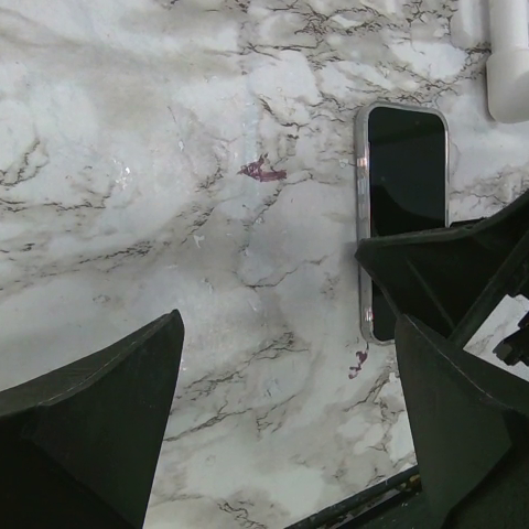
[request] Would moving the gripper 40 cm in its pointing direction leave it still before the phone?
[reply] No.
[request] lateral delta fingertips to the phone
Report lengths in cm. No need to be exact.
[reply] From here, 7 cm to the right.
